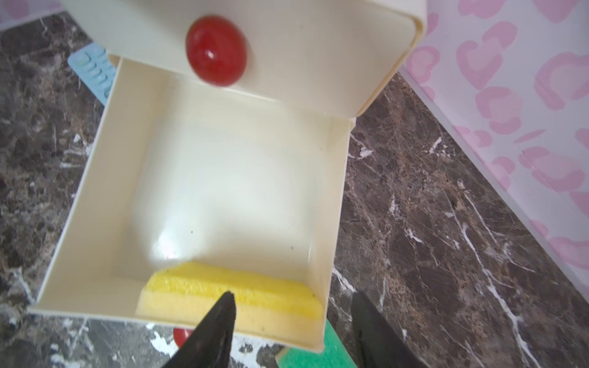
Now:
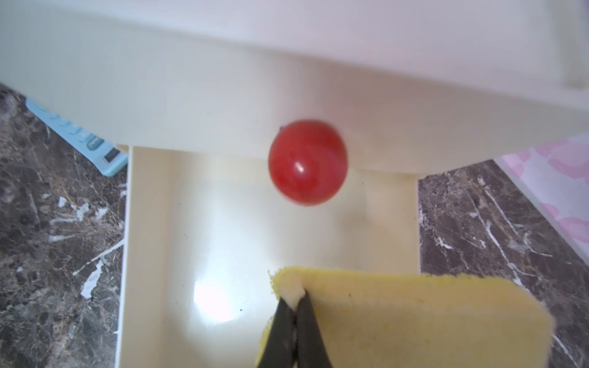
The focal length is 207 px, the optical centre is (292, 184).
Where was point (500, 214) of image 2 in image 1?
[478, 219]
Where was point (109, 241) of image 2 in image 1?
hidden
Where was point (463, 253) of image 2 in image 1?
[433, 249]
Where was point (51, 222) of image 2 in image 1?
[65, 152]
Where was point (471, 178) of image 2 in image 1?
[450, 180]
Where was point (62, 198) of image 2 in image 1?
[77, 135]
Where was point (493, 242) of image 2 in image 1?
[467, 245]
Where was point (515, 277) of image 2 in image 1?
[490, 284]
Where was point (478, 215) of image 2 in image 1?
[454, 216]
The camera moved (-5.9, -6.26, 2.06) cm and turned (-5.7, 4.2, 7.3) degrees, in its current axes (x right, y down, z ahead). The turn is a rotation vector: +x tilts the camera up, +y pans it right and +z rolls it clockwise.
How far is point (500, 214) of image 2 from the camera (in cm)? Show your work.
Match in image 1: (478, 219)
Lens distortion: small
With the camera's turn undone = (478, 219) rotated by (5.7, -4.2, -7.3) degrees = (453, 175)
Disparity in x = 453 - 500 = -47 px
Pixels from centre = 453 - 292 = 161 px
Depth = (focal length * move right - pixels from centre * move ahead) / disparity = (207 * (-5.9) - 161 * 2.06) / (-47) = (-1221.3 - 331.66) / (-47) = -1552.96 / (-47) = 33.0 cm
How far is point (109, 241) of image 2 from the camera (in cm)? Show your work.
Match in image 1: hidden, so can't triangulate
Depth by eye ≈ 22.5 cm
